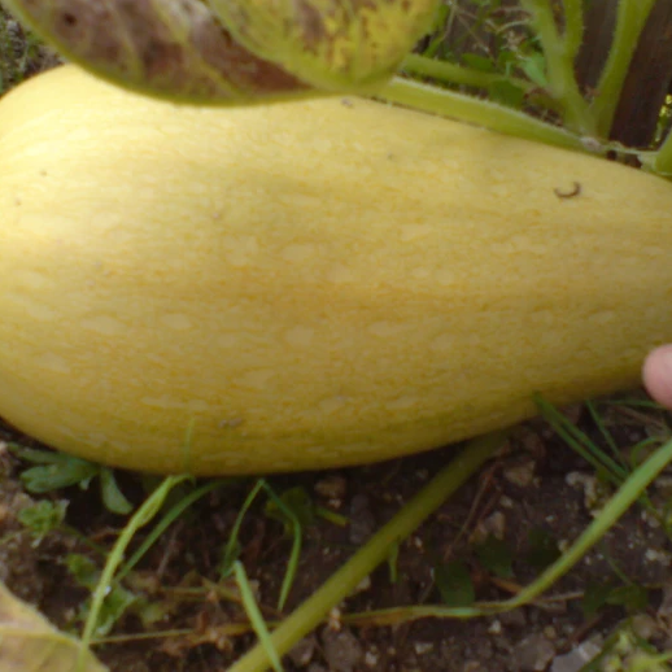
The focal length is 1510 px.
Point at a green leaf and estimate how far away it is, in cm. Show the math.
Pixel: (59, 474)
Opposite edges: (21, 479), (99, 467)
Size in the image = √((99 - 21)² + (479 - 467)²) = 79 px
Actual size ≈ 2.5 cm
Distance = focal length × actual size / size in the image = 1510 × 2.5 / 79 = 47.8 cm
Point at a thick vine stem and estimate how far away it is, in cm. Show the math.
Pixel: (475, 112)
Opposite edges: (382, 88), (584, 143)
Size in the image = √((584 - 382)² + (143 - 88)²) = 209 px
Actual size ≈ 6.6 cm
Distance = focal length × actual size / size in the image = 1510 × 6.6 / 209 = 47.7 cm
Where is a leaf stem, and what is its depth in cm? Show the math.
Pixel: (374, 550)
Opposite edges: (231, 670), (511, 431)
Size in the image = √((511 - 231)² + (670 - 431)²) = 368 px
Actual size ≈ 11.6 cm
Distance = focal length × actual size / size in the image = 1510 × 11.6 / 368 = 47.6 cm
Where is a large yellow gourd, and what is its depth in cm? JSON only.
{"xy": [301, 275], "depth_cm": 44.0}
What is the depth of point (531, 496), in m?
0.510
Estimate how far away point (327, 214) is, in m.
0.446
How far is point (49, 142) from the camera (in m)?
0.452
